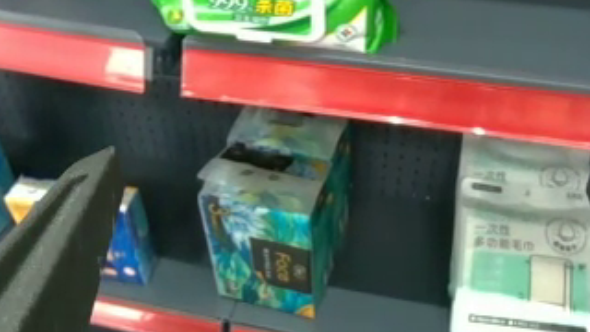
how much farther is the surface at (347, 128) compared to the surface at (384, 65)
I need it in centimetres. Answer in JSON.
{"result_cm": 29.7}
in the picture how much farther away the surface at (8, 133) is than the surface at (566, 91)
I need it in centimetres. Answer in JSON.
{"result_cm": 55.1}
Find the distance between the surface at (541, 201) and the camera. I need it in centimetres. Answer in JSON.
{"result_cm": 73.7}
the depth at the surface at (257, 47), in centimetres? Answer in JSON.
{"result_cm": 48.2}
